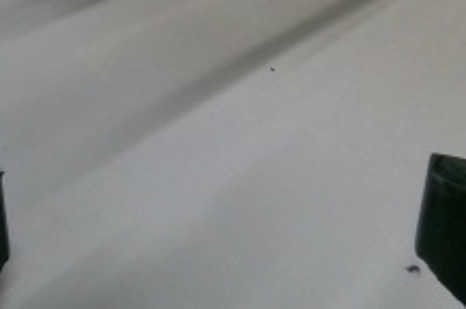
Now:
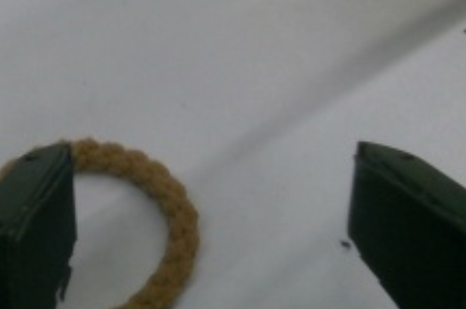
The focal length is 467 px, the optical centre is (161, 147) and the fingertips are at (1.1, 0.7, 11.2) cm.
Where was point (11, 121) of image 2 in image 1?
out of view
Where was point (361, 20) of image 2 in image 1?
[180, 65]
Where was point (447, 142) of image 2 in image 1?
[254, 162]
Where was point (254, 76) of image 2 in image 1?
[76, 118]
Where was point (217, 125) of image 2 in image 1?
[37, 162]
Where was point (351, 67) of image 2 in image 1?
[167, 105]
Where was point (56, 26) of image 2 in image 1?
out of view
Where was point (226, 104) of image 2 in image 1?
[47, 143]
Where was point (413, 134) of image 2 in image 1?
[224, 156]
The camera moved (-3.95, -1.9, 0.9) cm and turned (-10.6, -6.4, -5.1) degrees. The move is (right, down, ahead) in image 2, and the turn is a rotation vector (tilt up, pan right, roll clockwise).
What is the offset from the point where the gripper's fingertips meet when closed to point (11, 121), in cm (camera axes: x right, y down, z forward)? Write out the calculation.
Match in image 1: out of view, so can't triangulate
Estimated depth ≈ 13.7 cm
Right of the camera = (x - centre x) × depth / focal length = (11 - 161) × 13.7 / 467 = -4.4 cm
Down from the camera = (y - centre y) × depth / focal length = (121 - 147) × 13.7 / 467 = -0.8 cm
From the fingertips = (right, down, depth) - fingertips = (-4.4, -0.8, 13.7) - (1.1, 0.7, 11.2) = (-5.5, -1.5, 2.5) cm
Between the fingers? no
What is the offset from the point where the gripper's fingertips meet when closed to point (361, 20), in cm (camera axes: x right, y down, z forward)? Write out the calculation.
Match in image 1: (180, 65)
Lens distortion: small
Corrected for the turn = (180, 65) rotated by (10.6, 6.4, 5.1) degrees = (247, -25)
Disparity in x = 247 - 361 = -114 px
Pixels from centre = 247 - 161 = 86 px
Depth = (focal length × move right - pixels from centre × move ahead) / disparity = (467 × (-3.95) - 86 × 0.9) / (-114) = (-1844.65 - 77.4) / (-114) = -1922.05 / (-114) = 16.9 cm
Right of the camera = (x - centre x) × depth / focal length = (361 - 161) × 16.9 / 467 = 7.2 cm
Down from the camera = (y - centre y) × depth / focal length = (20 - 147) × 16.9 / 467 = -4.6 cm
From the fingertips = (right, down, depth) - fingertips = (7.2, -4.6, 16.9) - (1.1, 0.7, 11.2) = (6.1, -5.3, 5.7) cm
Between the fingers? no
